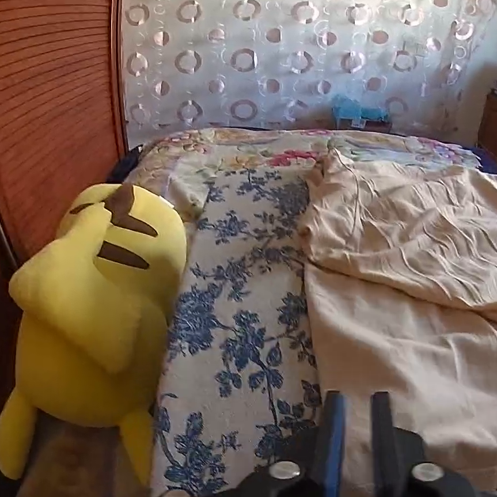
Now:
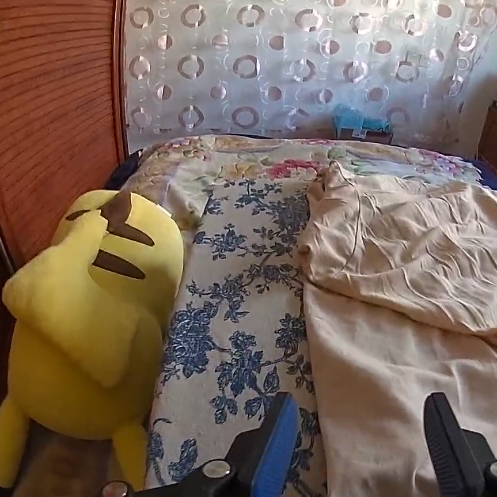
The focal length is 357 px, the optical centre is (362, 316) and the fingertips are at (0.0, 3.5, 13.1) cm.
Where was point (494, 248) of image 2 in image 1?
[491, 228]
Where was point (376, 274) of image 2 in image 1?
[375, 253]
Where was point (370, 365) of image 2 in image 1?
[369, 338]
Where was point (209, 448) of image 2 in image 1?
[214, 421]
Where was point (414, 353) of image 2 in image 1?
[412, 327]
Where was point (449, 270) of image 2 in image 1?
[446, 249]
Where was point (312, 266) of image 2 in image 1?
[312, 247]
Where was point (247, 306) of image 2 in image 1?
[249, 286]
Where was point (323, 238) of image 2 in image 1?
[323, 220]
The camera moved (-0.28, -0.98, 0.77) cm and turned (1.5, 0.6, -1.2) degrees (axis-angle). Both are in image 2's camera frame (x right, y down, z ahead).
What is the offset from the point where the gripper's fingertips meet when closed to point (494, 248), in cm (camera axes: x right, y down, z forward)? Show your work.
In image 1: (491, 228)
Lens distortion: too large to triangulate
Depth by eye ≈ 33.1 cm
Right of the camera ≈ 13.1 cm
Down from the camera ≈ -6.7 cm
From the fingertips = (right, down, depth) - fingertips = (13.1, -6.7, 33.1) - (0.0, 3.5, 13.1) = (13.1, -10.2, 20.0) cm
Between the fingers? no
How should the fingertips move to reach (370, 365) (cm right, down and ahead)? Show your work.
In image 1: (369, 338)
Lens distortion: small
Without the rotation = (369, 338) rotated by (-1.5, -0.6, 1.2) degrees = (365, 347)
Shift in y = 347 - 365 = -18 px
Pixels from centre = 347 - 316 = 31 px
Depth = (focal length × move down - pixels from centre × move ahead) / shift = (357 × (-0.98) - 31 × 0.77) / (-18) = (-349.86 - 23.87) / (-18) = -373.73 / (-18) = 20.8 cm
Right of the camera = (x - centre x) × depth / focal length = (370 - 362) × 20.8 / 357 = 0.5 cm
Down from the camera = (y - centre y) × depth / focal length = (365 - 316) × 20.8 / 357 = 2.9 cm
From the fingertips = (right, down, depth) - fingertips = (0.5, 2.9, 20.8) - (0.0, 3.5, 13.1) = (0.5, -0.6, 7.7) cm
Between the fingers? no
